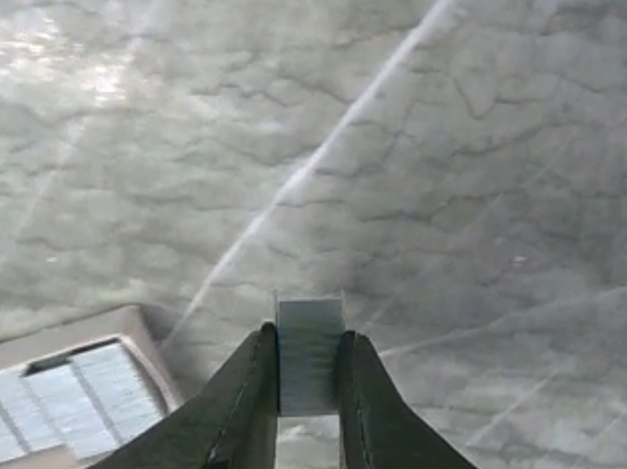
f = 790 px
Operator: What's the depth to the small open tray at (146, 344) (centimetres)? Return JSON.
Robot: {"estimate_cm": 17.1}
Operator: Let me know whether point (44, 314) is farther from the camera than 40 centimetres. Return JSON.
Robot: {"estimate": false}
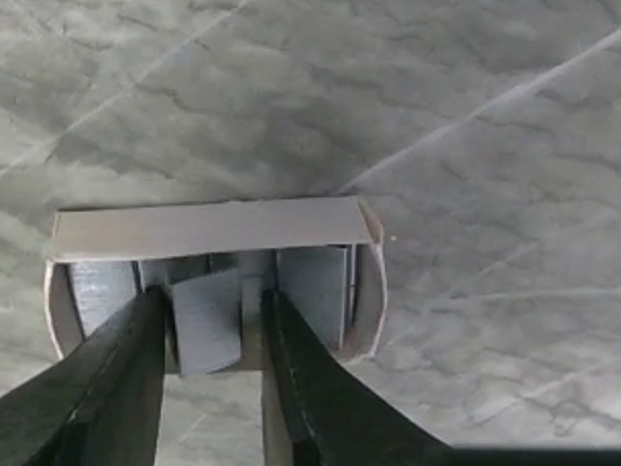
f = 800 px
Operator: What's the depth to point (475, 53) (centimetres)? Return JSON.
Robot: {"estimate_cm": 12.9}
Operator: Let me know whether the grey staples at (214, 334) is farther from the camera than 30 centimetres. Return JSON.
Robot: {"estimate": false}
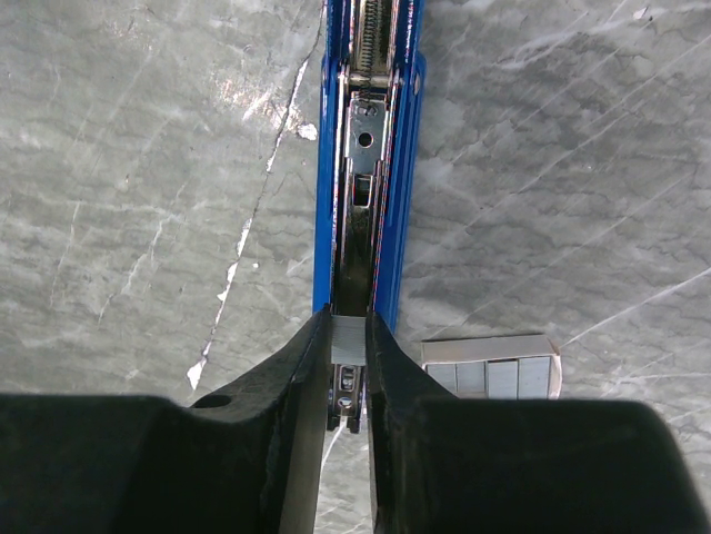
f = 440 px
Operator: What's the depth to the open blue stapler at (407, 167) (centimetres)? Return JSON.
Robot: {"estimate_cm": 13.6}
Operator: Let me know whether the marble-look table at (132, 167) is farther from the camera than 9 centimetres. Return JSON.
Robot: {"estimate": true}
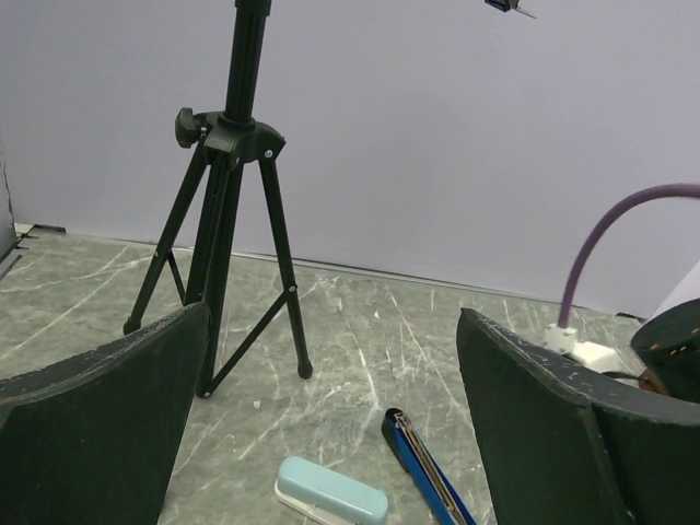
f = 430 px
Operator: What's the depth to the tripod at (243, 137) (centimetres)? Return JSON.
Robot: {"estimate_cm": 29.4}
Operator: Let me know whether point (140, 423) is farther from the camera than 20 centimetres. Return JSON.
Robot: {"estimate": false}
